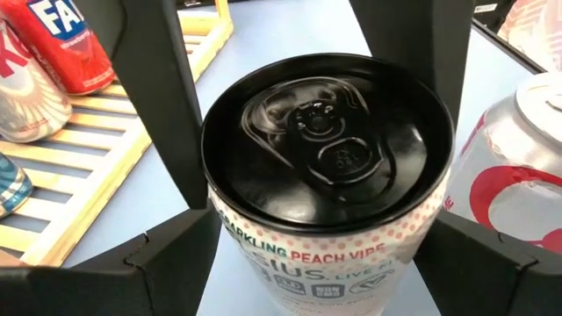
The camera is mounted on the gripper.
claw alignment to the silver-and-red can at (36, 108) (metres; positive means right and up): (-0.237, 0.013)
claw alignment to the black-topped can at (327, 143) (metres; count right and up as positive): (0.001, 0.034)
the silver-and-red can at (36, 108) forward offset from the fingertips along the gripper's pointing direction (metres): 0.160
